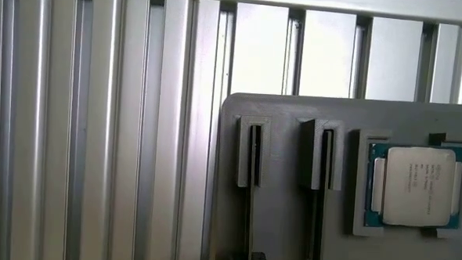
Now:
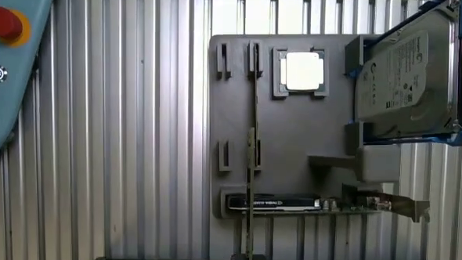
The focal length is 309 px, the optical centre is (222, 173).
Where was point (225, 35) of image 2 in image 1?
[258, 96]
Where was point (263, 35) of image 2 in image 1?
[335, 99]
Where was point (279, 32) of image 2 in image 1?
[367, 92]
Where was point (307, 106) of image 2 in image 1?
[412, 249]
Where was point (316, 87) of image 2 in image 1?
[444, 222]
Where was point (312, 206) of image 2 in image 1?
out of view
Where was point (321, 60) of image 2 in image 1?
[459, 165]
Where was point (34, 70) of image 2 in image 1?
out of view
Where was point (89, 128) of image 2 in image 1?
out of view
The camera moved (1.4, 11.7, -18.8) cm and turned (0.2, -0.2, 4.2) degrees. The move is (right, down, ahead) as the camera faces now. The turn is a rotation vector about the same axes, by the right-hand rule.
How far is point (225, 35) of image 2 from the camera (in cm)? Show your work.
Same point in image 1: (258, 96)
Lens distortion: small
Without the rotation = (258, 96) rotated by (-0.2, 0.2, -4.2) degrees = (253, 95)
Parallax in y = 95 - 35 = 60 px
Pixels from centre = 95 - 173 = -78 px
Depth = (focal length · move down - pixels from centre · move ahead) / parallax = (309 · 11.7 - (-78) · (-18.8)) / 60 = (3615.3 - 1466.4) / 60 = 2148.9 / 60 = 35.8 cm
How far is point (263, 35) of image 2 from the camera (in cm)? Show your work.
Same point in image 1: (335, 99)
Lens distortion: small
Without the rotation = (335, 99) rotated by (-0.2, 0.2, -4.2) degrees = (330, 92)
Parallax in x = 330 - 263 = 67 px
Pixels from centre = 330 - 222 = 108 px
Depth = (focal length · move right - pixels from centre · move ahead) / parallax = (309 · 1.4 - 108 · (-18.8)) / 67 = (432.6 - (-2030.4)) / 67 = 2463 / 67 = 36.8 cm
